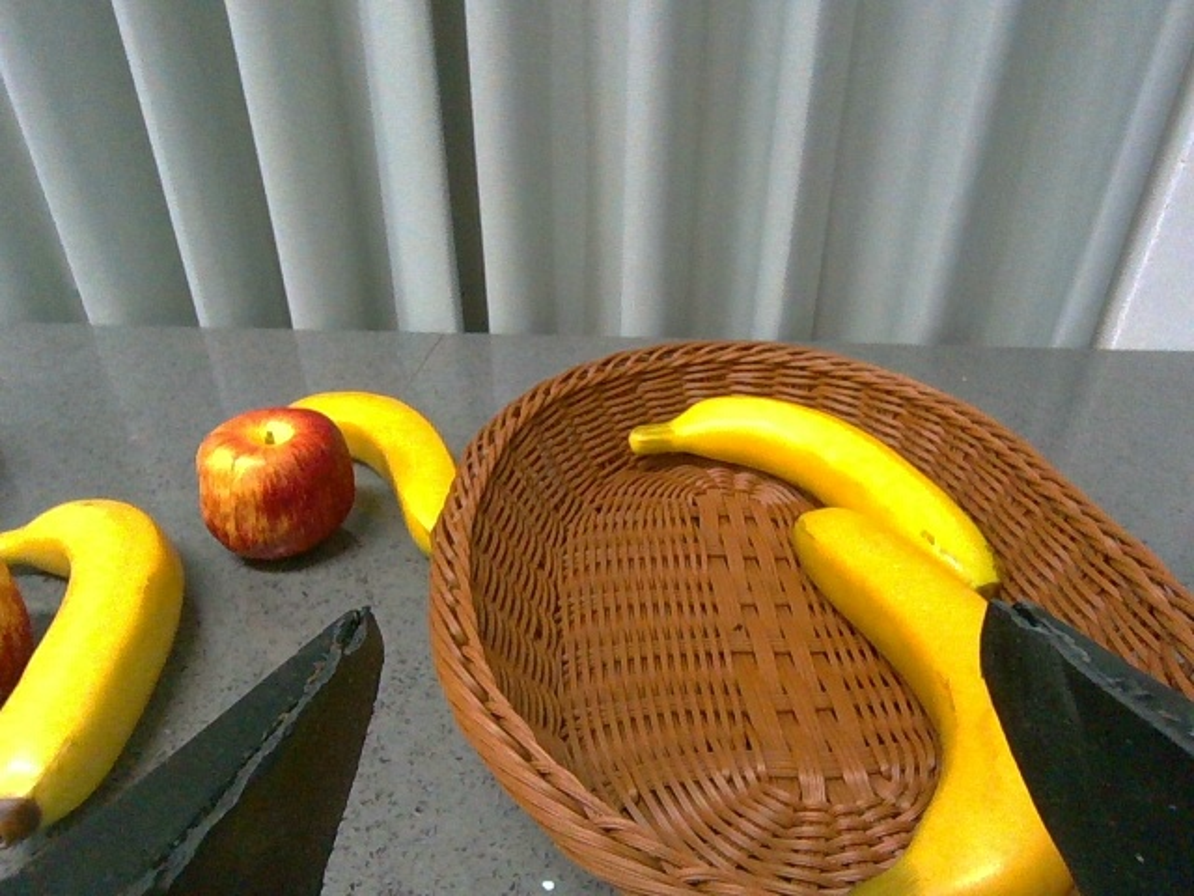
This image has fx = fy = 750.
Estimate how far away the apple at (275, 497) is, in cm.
36.5
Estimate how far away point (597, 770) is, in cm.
25.1
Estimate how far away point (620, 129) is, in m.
0.573
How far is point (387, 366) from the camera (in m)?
0.574
